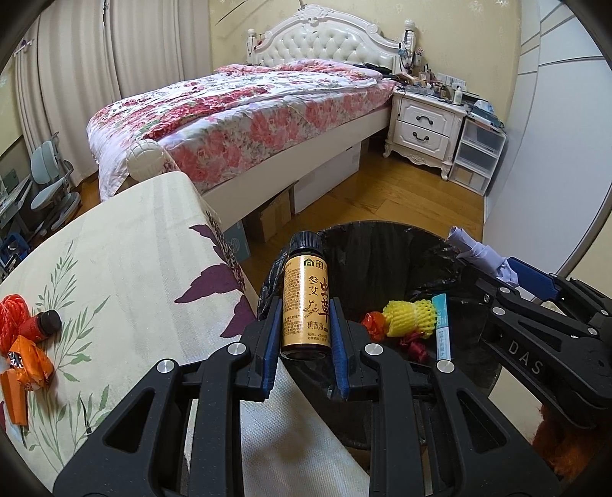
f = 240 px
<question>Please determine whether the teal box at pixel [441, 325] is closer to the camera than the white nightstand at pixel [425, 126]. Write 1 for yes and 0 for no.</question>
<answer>1</answer>
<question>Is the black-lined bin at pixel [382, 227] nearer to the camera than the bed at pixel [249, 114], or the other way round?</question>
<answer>the black-lined bin</answer>
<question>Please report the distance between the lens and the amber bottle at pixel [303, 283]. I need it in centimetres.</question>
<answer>11.4 centimetres</answer>
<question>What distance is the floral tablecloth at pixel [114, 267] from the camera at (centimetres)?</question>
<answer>16.2 centimetres</answer>
